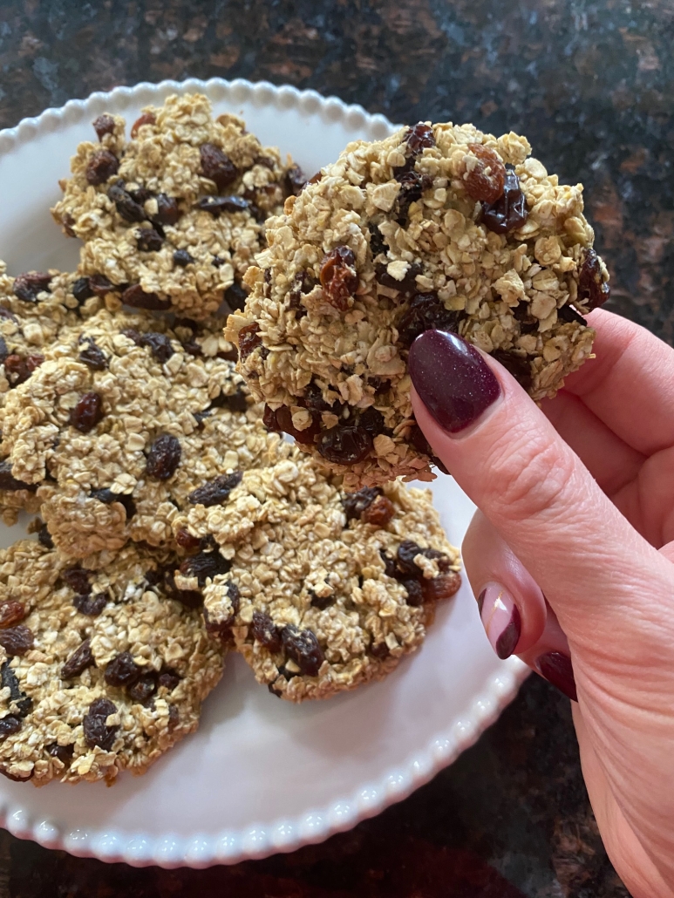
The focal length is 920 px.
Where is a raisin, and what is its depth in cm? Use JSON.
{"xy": [506, 207], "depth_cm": 17.0}
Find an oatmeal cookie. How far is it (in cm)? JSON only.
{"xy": [409, 285], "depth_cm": 16.9}
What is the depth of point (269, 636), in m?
0.24
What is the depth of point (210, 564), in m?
0.25
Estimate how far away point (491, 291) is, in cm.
17.2
